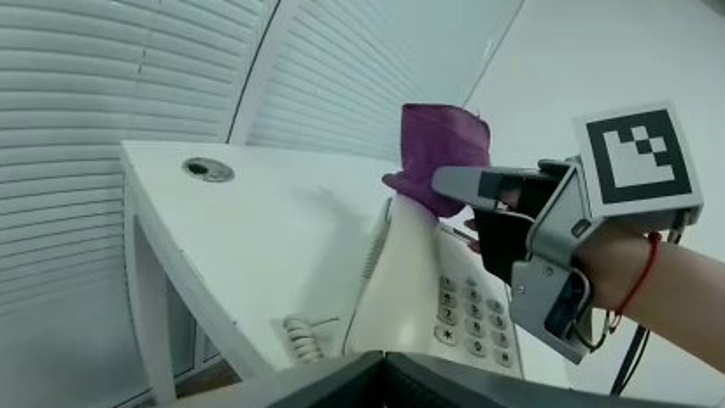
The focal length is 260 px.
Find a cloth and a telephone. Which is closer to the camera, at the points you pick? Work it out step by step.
Cloth: at (438, 142), depth ≈ 23.2 cm
Telephone: at (412, 284), depth ≈ 17.9 cm
Comparison: 17.9 < 23.2
Closer: telephone
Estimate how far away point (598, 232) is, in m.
0.131
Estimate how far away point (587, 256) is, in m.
0.137
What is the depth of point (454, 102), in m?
1.141
